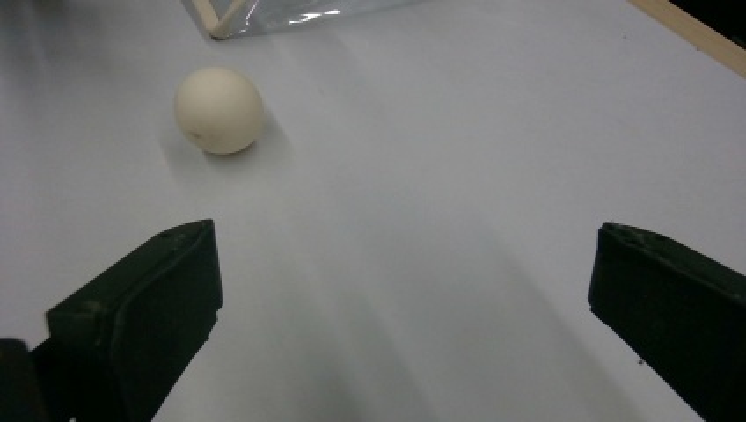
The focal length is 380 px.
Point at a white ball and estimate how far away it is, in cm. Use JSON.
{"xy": [219, 108], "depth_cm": 16.4}
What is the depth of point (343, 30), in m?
0.260
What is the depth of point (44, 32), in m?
0.226
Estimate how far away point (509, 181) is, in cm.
20.2
